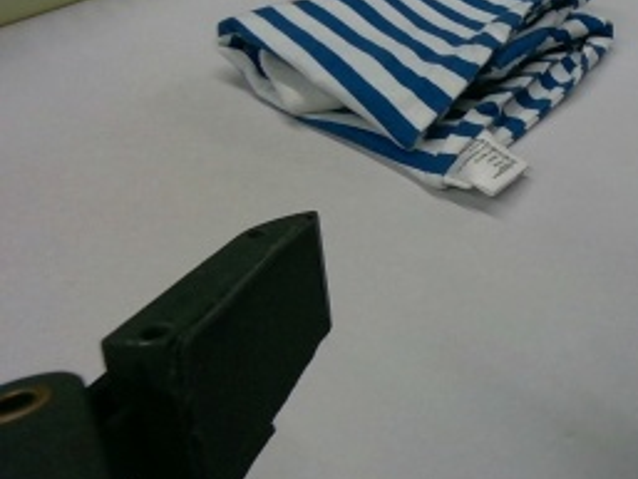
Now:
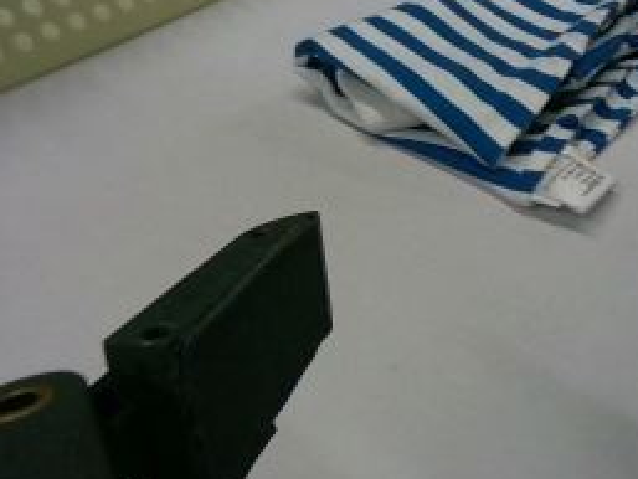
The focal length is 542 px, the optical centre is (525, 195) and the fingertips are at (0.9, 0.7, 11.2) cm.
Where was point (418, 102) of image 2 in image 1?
[338, 84]
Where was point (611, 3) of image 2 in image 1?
out of view
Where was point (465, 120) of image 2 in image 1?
[383, 102]
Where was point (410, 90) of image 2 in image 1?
[331, 72]
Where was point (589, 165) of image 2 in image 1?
[503, 150]
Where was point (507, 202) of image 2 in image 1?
[421, 184]
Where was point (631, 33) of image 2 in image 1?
[558, 28]
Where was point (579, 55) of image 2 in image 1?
[501, 44]
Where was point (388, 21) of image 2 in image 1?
[315, 4]
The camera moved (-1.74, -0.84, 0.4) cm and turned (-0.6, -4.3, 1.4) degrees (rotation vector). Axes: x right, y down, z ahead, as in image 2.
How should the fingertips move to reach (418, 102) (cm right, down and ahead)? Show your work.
In image 1: (338, 84)
Lens distortion: small
Without the rotation = (338, 84) rotated by (0.6, 4.3, -1.4) degrees = (379, 85)
Parallax in x = 379 − 418 = -39 px
Pixels from centre = 379 − 525 = -146 px
Depth = (focal length × move right − pixels from centre × move ahead) ÷ parallax = (542 × (-1.74) − (-146) × 0.4) ÷ (-39) = (-943.08 − (-58.4)) ÷ (-39) = -884.68 ÷ (-39) = 22.7 cm
Right of the camera = (x − centre x) × depth ÷ focal length = (418 − 525) × 22.7 ÷ 542 = -4.5 cm
Down from the camera = (y − centre y) × depth ÷ focal length = (102 − 195) × 22.7 ÷ 542 = -3.9 cm
Offset = (right, down, depth) − fingertips = (-4.5, -3.9, 22.7) − (0.9, 0.7, 11.2) = (-5.4, -4.6, 11.5) cm
Between the fingers? no
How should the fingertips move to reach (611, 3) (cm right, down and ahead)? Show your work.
In image 1: out of view, so can't triangulate
Depth by eye ≈ 24.7 cm
Right of the camera = (x − centre x) × depth ÷ focal length = (611 − 525) × 24.7 ÷ 542 = 3.9 cm
Down from the camera = (y − centre y) × depth ÷ focal length = (3 − 195) × 24.7 ÷ 542 = -8.7 cm
Offset = (right, down, depth) − fingertips = (3.9, -8.7, 24.7) − (0.9, 0.7, 11.2) = (3.0, -9.4, 13.5) cm
Between the fingers? no
